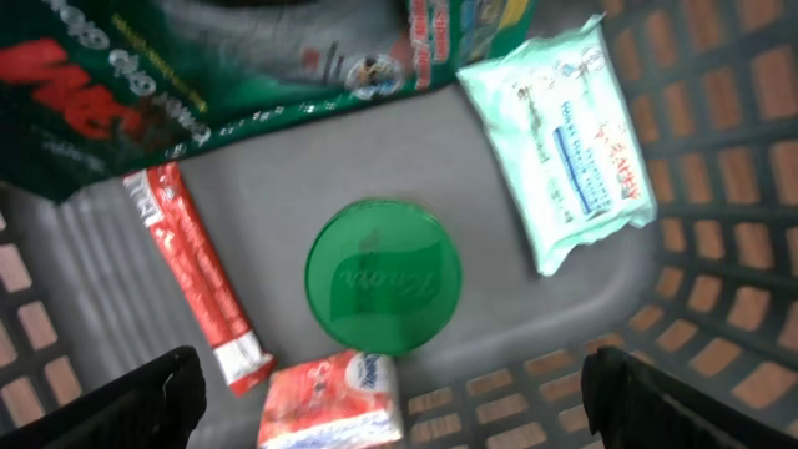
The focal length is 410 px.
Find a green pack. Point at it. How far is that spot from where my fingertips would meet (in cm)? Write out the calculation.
Where the fingertips would meet: pixel (395, 368), depth ≈ 9.5 cm
Green pack: pixel (544, 92), depth ≈ 21.4 cm
Ahead = object depth - fingertip depth = 21.4 - 9.5 = 11.9 cm
Right of the fingertips ≈ 7.8 cm
Down from the fingertips ≈ -10.4 cm
Straight-line distance = sqrt(ahead^2 + right^2 + down^2) = sqrt(11.9^2 + 7.8^2 + (-10.4)^2) = 17.6 cm
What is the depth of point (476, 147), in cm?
24.2
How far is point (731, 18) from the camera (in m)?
0.156
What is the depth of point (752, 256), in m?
0.181
